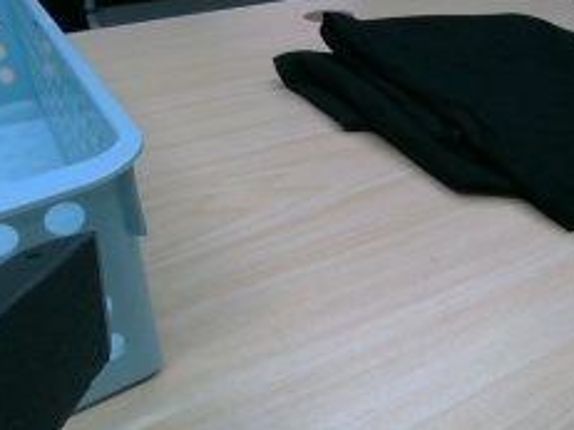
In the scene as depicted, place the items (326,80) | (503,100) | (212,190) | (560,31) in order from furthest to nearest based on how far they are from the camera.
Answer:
(560,31)
(326,80)
(503,100)
(212,190)

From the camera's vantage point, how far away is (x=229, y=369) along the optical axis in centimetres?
18.2

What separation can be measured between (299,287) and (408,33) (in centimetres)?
22.7

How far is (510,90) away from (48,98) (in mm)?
255

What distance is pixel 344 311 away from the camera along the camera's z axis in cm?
20.0

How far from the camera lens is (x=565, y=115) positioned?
0.287 m

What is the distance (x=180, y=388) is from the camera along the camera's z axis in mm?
177

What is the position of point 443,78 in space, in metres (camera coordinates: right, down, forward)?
(0.094, -0.082, 0.317)

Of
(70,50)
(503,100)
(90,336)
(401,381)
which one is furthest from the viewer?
(503,100)

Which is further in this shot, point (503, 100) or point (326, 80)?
point (326, 80)

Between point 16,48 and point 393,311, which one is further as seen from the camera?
point 16,48

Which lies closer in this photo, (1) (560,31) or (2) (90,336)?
(2) (90,336)

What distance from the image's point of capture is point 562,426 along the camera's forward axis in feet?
0.506

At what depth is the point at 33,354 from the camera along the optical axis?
0.075 metres

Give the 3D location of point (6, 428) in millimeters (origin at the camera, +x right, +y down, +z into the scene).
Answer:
(-35, 27, 70)

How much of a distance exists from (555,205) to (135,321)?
0.592 ft

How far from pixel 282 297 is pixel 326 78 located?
179 millimetres

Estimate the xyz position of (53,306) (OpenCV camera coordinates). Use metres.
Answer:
(-0.034, 0.013, 0.080)

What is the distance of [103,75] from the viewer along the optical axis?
1.394 ft

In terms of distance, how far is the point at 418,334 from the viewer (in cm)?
18.8

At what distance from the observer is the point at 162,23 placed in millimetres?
544

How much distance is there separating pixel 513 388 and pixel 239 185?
0.163 meters

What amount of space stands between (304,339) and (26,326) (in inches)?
4.97
